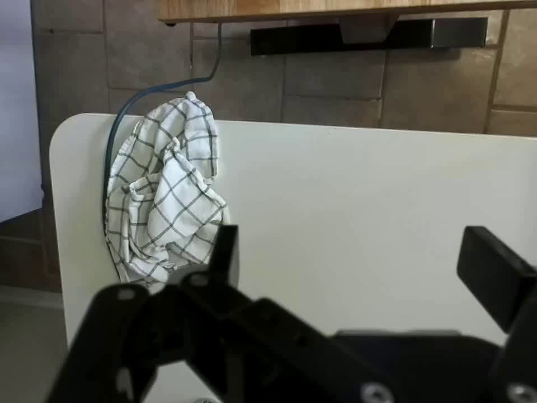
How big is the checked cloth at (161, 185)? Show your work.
Actual size ≈ 26.5 cm
Endpoints: (150, 111), (174, 273)
Size in pixels = √((174 − 150)² + (273 − 111)²) = 164 px
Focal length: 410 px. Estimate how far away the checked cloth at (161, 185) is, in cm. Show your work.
Distance = focal length × actual size / size in pixels = 410 × 26.5 / 164 = 66.2 cm
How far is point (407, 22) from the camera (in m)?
1.07
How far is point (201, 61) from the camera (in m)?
1.31
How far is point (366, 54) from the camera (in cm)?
120.5
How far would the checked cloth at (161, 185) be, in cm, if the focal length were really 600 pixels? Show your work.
Distance = focal length × actual size / size in pixels = 600 × 26.5 / 164 = 97.0 cm
